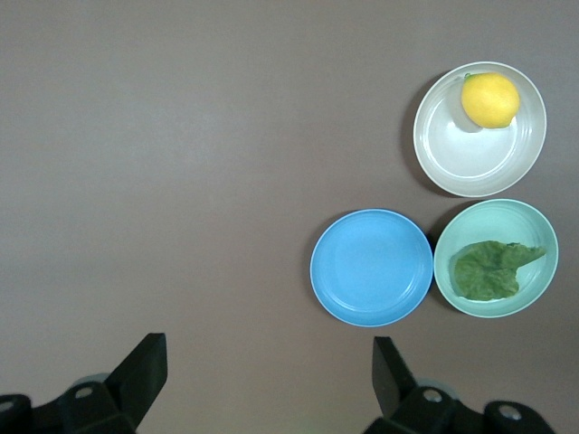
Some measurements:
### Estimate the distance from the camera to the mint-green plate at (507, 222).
56.0 cm

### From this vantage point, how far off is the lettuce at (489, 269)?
57.2 cm

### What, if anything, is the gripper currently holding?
Nothing

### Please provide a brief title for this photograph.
Tableware and Food Before a Gripper

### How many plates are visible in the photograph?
There are three plates visible.

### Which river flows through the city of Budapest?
The Danube flows through Budapest.

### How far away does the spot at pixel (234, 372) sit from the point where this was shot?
62.6 cm

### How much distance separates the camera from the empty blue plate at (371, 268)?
57.9 cm

